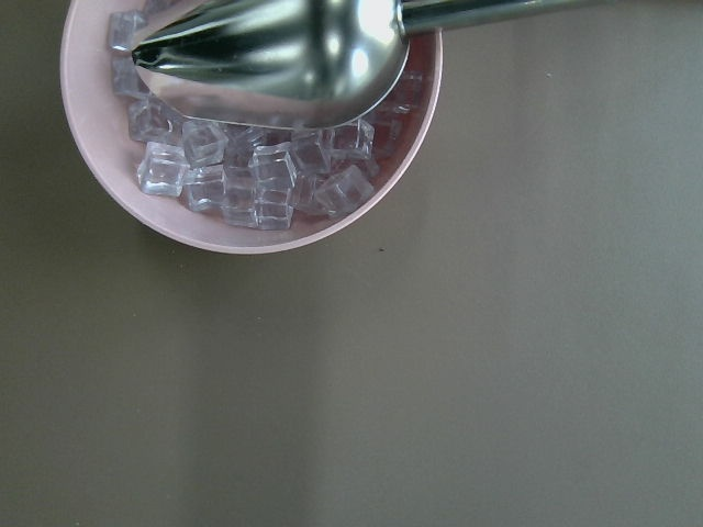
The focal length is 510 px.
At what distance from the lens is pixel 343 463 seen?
0.353 m

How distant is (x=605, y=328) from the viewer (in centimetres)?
34.1

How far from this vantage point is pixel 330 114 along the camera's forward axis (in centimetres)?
26.4

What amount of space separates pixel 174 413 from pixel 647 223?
13.81 inches

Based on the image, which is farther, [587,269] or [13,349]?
[13,349]

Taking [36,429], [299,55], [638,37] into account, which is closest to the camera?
[299,55]

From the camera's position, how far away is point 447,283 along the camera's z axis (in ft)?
1.141

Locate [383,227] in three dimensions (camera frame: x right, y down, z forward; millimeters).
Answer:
(21, -24, 351)

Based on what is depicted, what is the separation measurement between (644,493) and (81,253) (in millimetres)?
423

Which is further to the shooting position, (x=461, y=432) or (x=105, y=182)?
(x=461, y=432)

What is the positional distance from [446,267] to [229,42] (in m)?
0.194

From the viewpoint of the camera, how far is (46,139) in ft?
1.202

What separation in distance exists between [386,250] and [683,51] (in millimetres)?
239

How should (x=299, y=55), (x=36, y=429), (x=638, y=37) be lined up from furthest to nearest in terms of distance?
(x=36, y=429)
(x=638, y=37)
(x=299, y=55)

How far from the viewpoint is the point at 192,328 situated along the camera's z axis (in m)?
0.359

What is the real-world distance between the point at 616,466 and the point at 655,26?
0.296 m

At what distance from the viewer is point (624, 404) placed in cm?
34.0

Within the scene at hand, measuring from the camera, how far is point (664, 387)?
33.9 centimetres

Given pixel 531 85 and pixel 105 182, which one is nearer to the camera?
pixel 105 182

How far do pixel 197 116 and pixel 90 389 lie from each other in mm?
214

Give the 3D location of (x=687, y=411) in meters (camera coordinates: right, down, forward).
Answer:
(0.223, 0.100, 0.338)

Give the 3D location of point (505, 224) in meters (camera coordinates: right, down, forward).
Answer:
(0.104, -0.025, 0.345)

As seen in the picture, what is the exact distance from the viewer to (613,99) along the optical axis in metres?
0.341
